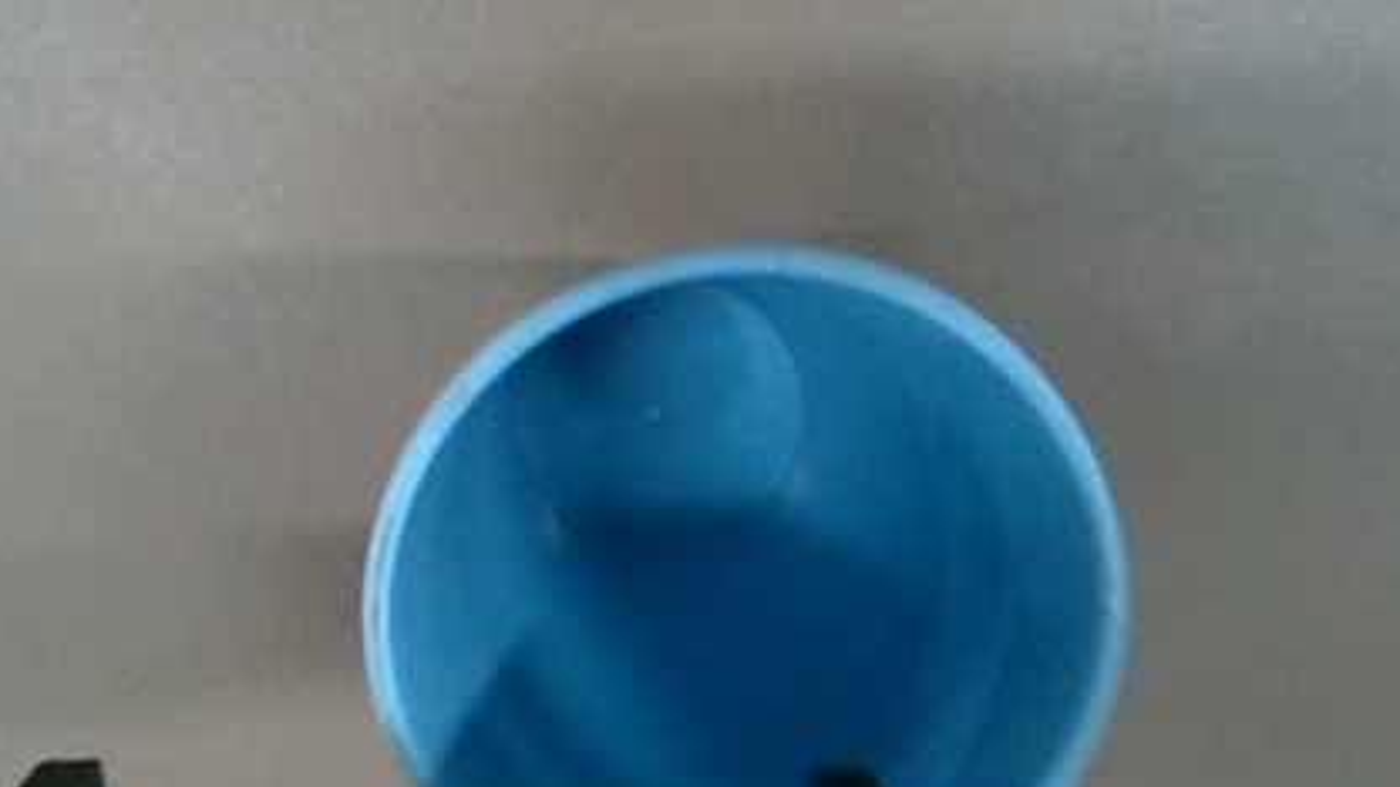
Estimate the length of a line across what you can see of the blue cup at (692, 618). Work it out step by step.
True span ≈ 8.8 cm
Edge pixels: (388, 730), (1098, 469)
Span in the image = √((1098 - 388)² + (730 - 469)²) = 756 px
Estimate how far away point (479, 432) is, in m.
0.211
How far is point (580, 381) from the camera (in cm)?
22.8
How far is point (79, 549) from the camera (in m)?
0.238
